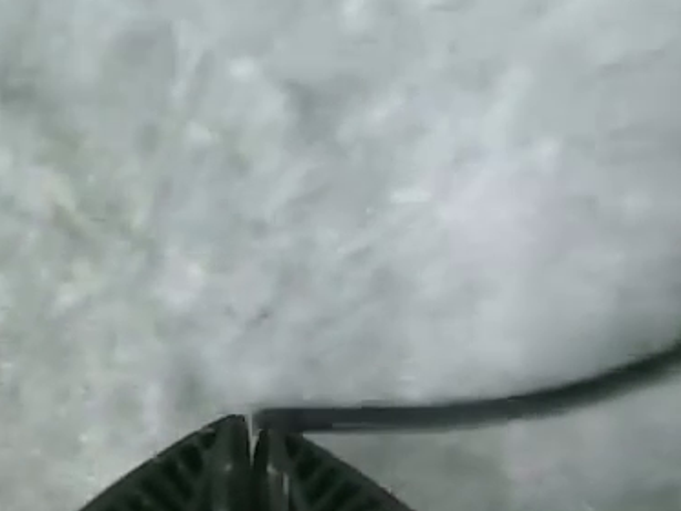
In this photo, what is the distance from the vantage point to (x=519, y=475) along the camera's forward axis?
138mm

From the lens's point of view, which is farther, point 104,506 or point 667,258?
point 667,258

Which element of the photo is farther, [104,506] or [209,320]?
[209,320]

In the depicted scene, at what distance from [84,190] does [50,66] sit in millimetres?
17

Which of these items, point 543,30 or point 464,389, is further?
point 464,389

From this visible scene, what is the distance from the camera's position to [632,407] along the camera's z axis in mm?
134

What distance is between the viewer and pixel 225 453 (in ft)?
0.373

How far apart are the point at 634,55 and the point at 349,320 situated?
0.174 feet

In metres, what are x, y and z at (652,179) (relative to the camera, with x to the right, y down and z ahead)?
(0.044, -0.011, 0.118)

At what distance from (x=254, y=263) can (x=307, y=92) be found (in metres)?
0.026

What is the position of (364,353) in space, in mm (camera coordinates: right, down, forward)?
(4, 15, 126)

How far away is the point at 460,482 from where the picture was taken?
5.40 inches

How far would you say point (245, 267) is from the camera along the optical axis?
119mm

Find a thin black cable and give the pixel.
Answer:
(541, 400)

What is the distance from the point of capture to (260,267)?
4.69 inches

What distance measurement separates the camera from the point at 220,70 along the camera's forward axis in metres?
0.108

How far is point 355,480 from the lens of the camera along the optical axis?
0.109m
